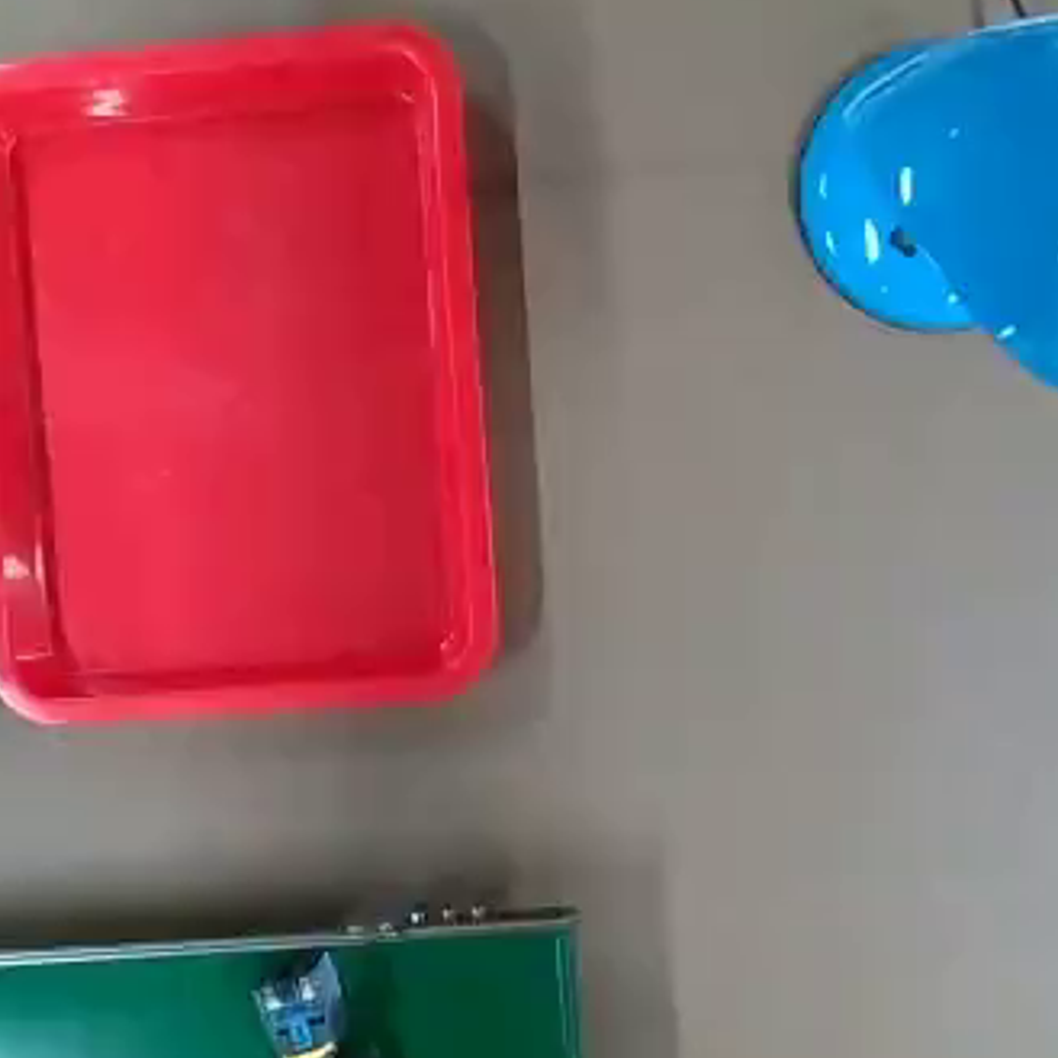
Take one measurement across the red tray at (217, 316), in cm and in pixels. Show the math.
Physical span ~ 32.6 cm
Edge pixels: (197, 47), (243, 708)
Span in the image = sqrt((243 - 197)**2 + (708 - 47)**2) = 663 px
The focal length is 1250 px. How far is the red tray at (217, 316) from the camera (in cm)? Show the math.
Distance = focal length * physical span / span in the image = 1250 * 32.6 / 663 = 61.5 cm
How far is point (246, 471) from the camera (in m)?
0.647
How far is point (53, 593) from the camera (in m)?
0.655
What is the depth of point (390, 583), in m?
0.645
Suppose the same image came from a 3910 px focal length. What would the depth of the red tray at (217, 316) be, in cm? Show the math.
Distance = focal length * physical span / span in the image = 3910 * 32.6 / 663 = 192.3 cm
